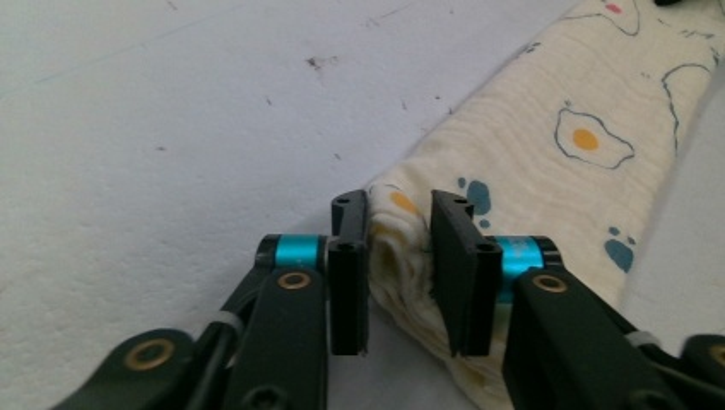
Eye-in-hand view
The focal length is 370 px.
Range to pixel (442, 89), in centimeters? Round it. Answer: 16 centimeters.
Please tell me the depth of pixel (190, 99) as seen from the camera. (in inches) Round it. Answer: 5 inches.
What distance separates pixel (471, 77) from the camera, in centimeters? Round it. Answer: 17 centimeters.
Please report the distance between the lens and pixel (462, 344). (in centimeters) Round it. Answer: 8 centimeters.
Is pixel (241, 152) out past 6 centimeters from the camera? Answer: Yes.
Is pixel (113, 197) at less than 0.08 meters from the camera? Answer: No.
